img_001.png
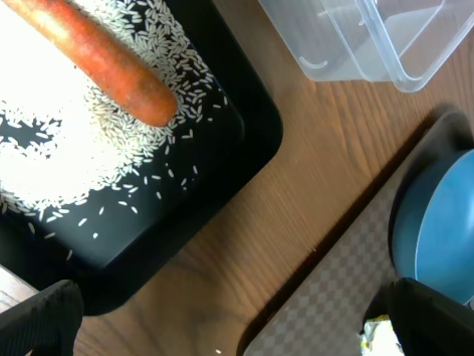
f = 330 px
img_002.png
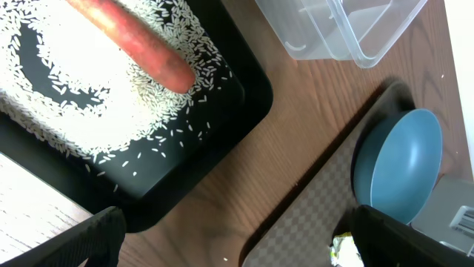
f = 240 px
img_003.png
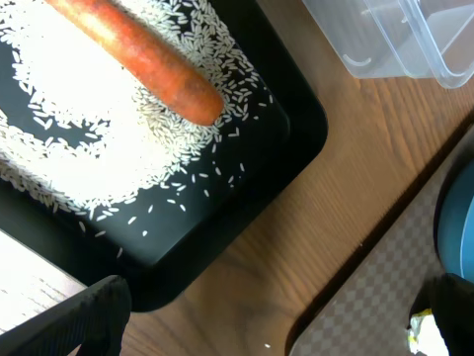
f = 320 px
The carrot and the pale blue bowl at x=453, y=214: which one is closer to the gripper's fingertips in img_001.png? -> the carrot
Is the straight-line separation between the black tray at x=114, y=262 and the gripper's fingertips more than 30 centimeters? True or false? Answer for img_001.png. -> false
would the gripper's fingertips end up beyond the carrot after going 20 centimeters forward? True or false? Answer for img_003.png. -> true
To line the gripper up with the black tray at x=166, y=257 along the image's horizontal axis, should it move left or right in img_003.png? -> left
